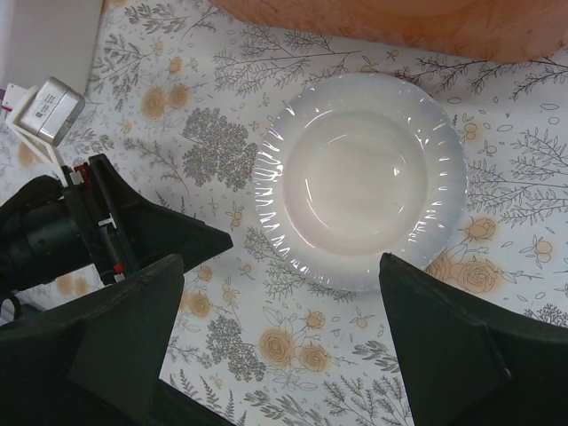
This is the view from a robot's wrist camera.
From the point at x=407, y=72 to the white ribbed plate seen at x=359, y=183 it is 4.2 inches.
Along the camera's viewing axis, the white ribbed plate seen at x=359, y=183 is 12.4 inches out.
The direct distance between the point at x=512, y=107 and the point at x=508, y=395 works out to 10.9 inches.
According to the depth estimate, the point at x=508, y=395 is 2.5 inches from the camera.
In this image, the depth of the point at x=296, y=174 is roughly 13.1 inches.
